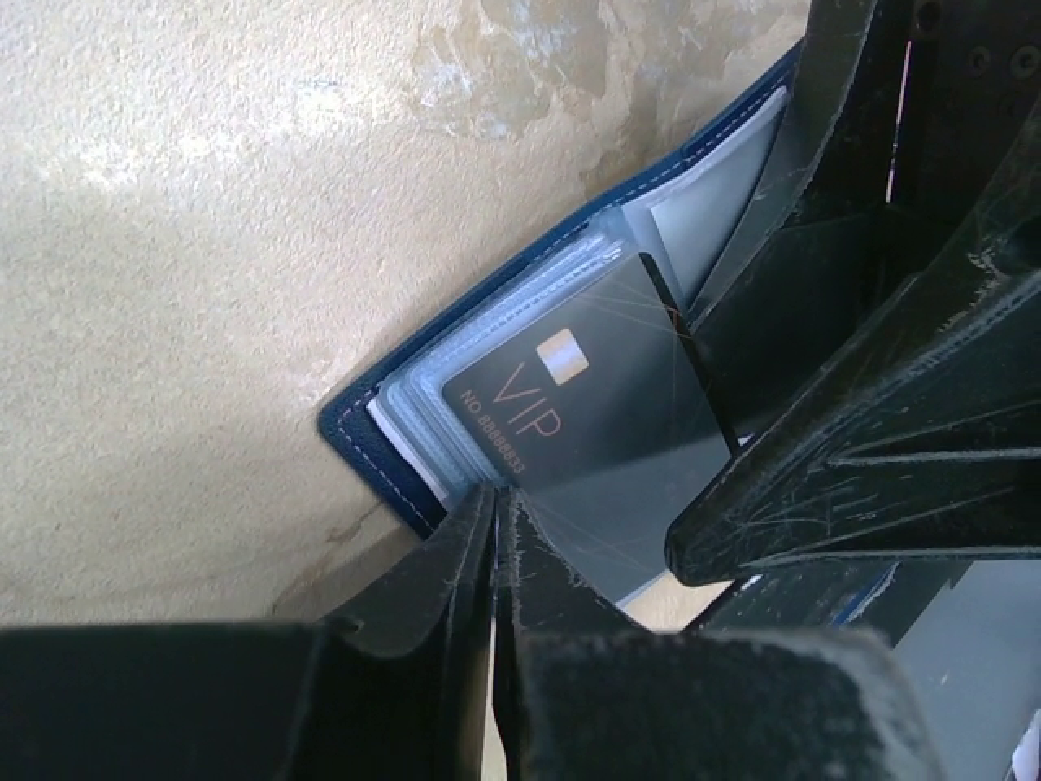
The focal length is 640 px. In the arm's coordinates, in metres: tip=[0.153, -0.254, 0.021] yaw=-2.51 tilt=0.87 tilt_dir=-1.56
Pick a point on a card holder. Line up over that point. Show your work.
Card holder: at (348, 430)
Where the gripper would land: (473, 488)
Offset right in the image ≈ -0.032 m
Offset up in the image ≈ 0.019 m
Image right, in the arm's axes = (cos(yaw), sin(yaw)) = (cos(-2.51), sin(-2.51)) = (-0.807, -0.590)
Image up, in the arm's axes = (-sin(yaw), cos(yaw)) = (0.590, -0.807)
Move = offset right × image right + offset up × image up = -0.032 × (-0.807, -0.590) + 0.019 × (0.590, -0.807) = (0.037, 0.004) m
Target = tip + move = (0.153, -0.254) + (0.037, 0.004) = (0.190, -0.250) m
Distance to move = √(0.037² + 0.004²) = 0.037 m
Already lined up (within 0.02 m)? 0.037 ≥ 0.02, so no
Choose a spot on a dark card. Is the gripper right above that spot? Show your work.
Dark card: at (591, 414)
Where the gripper would land: (473, 488)
Offset right in the image ≈ 0.020 m
Offset up in the image ≈ 0.020 m
Image right, in the arm's axes = (cos(yaw), sin(yaw)) = (cos(-2.51), sin(-2.51)) = (-0.807, -0.590)
Image up, in the arm's axes = (-sin(yaw), cos(yaw)) = (0.590, -0.807)
Move = offset right × image right + offset up × image up = 0.020 × (-0.807, -0.590) + 0.020 × (0.590, -0.807) = (-0.004, -0.028) m
Target = tip + move = (0.153, -0.254) + (-0.004, -0.028) = (0.149, -0.282) m
Distance to move = √((-0.004)² + (-0.028)²) = 0.028 m
Lined up (within 0.02 m)? 0.028 ≥ 0.02, so no
